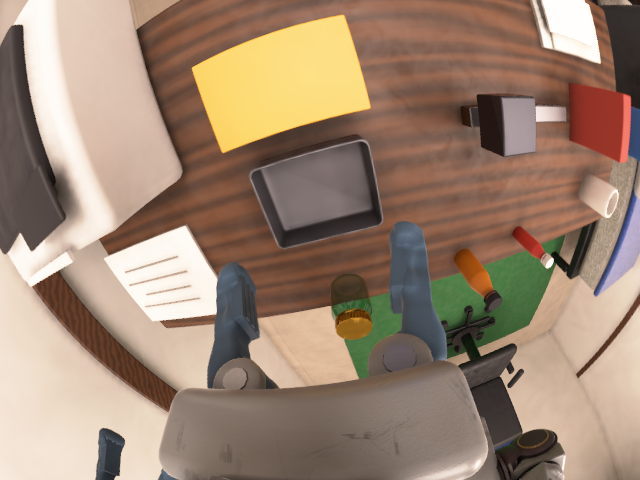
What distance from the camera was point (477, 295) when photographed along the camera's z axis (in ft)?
5.014

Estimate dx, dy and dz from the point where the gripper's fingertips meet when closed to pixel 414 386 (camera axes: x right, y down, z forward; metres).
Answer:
(0.019, 0.018, -0.085)

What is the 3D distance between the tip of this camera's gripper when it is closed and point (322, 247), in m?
0.275

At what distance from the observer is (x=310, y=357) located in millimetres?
1878

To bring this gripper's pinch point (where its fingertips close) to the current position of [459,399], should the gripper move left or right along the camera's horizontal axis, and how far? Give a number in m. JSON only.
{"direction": "right", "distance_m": 0.027}

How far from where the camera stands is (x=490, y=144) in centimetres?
22.4

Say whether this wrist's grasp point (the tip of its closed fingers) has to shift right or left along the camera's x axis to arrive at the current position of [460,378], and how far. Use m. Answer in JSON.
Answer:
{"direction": "right", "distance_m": 0.029}

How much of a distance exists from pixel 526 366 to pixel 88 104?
3614 mm

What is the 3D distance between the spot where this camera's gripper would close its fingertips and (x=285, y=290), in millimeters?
342

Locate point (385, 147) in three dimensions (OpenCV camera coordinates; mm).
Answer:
(90, -128, 311)

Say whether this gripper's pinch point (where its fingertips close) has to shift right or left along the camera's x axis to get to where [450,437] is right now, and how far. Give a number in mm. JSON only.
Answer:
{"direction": "right", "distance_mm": 23}

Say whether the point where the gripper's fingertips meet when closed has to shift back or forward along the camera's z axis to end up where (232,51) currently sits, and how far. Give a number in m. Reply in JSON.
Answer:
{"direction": "forward", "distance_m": 0.047}

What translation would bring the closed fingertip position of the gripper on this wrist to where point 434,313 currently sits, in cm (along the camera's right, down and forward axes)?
(3.7, 1.3, -5.4)

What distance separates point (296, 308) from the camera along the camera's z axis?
475mm

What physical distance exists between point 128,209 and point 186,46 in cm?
23.4

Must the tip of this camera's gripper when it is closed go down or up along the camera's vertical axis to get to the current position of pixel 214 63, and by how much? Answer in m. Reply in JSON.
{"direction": "up", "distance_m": 0.178}

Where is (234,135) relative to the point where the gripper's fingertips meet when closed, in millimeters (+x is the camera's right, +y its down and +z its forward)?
(-83, -113, 92)

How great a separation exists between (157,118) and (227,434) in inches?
14.20

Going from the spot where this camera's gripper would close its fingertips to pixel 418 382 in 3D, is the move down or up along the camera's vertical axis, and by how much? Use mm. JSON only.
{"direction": "down", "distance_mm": 17}

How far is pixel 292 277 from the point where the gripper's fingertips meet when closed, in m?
0.317
